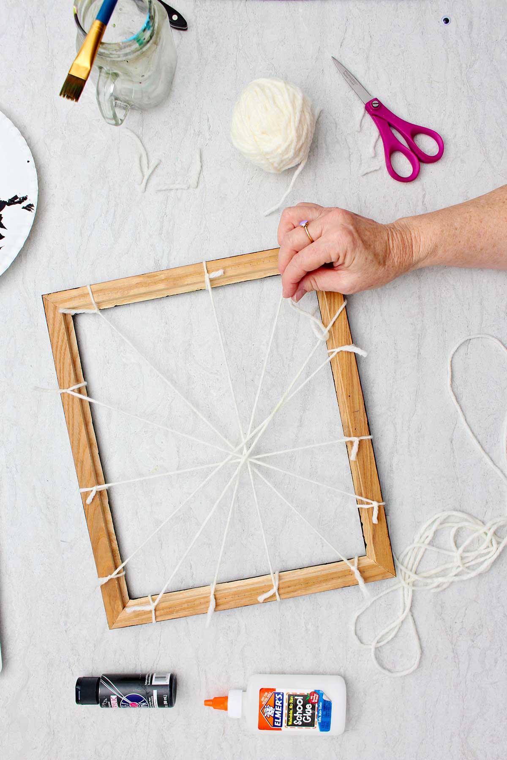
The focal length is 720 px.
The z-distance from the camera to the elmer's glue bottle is 689 millimeters.
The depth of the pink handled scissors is 711 millimeters.
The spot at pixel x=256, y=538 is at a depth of 712 millimeters.
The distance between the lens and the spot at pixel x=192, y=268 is 696 millimeters.
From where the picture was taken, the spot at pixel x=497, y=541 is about 712 millimeters away.
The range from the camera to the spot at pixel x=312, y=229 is 652 millimeters.
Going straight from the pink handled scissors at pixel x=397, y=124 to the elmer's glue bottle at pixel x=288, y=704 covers 571 millimeters.
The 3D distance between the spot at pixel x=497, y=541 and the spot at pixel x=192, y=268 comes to 399 millimeters.
